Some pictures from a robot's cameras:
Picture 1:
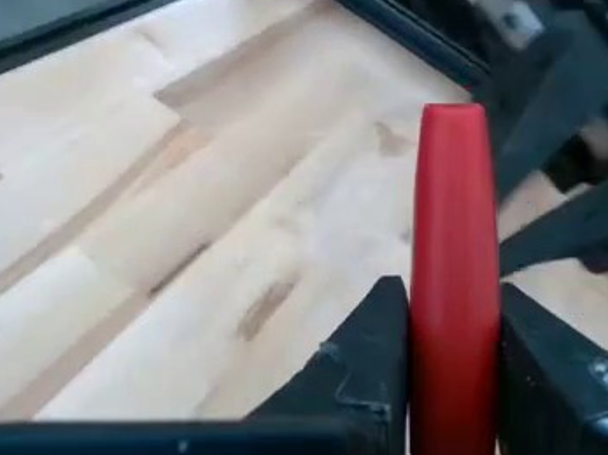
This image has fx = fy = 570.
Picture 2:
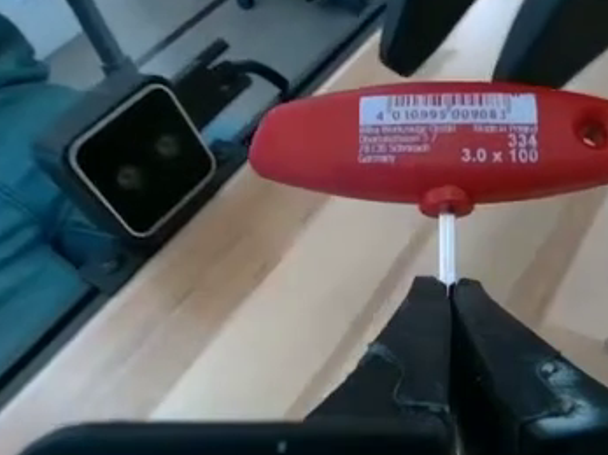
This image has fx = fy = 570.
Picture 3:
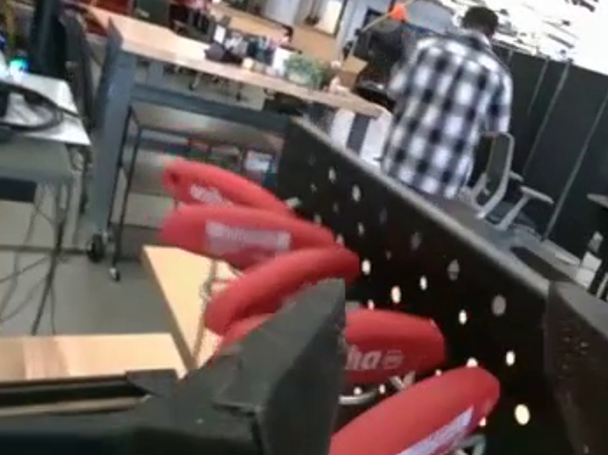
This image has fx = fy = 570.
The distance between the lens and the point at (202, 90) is 3147 mm.
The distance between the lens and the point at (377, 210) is 256 mm.
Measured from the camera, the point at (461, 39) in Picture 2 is 250 mm away.
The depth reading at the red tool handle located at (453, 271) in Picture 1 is 85 mm.
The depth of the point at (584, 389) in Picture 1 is 61 mm.
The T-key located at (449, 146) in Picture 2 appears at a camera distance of 103 mm.
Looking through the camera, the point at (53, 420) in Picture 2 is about 187 mm away.
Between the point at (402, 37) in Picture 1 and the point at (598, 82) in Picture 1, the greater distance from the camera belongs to the point at (402, 37) in Picture 1.
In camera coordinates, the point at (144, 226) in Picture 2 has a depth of 214 mm.
